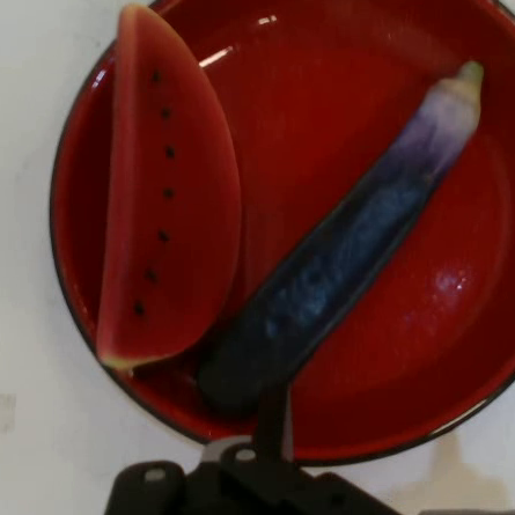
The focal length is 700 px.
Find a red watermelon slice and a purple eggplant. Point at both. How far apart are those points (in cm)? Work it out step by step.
Red watermelon slice: pixel (163, 186), depth ~ 28.5 cm
Purple eggplant: pixel (337, 260), depth ~ 29.9 cm
Gap in the image plane ~ 7.7 cm
Depth gap = 29.9 - 28.5 = 1.4 cm
Straight-line distance = sqrt(gap in the image plane**2 + depth gap**2) = sqrt(7.7**2 + 1.4**2) = 7.8 cm
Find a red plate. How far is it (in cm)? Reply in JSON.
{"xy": [500, 230], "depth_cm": 33.1}
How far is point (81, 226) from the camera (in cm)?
32.7
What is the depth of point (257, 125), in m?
0.35
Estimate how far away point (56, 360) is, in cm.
34.7
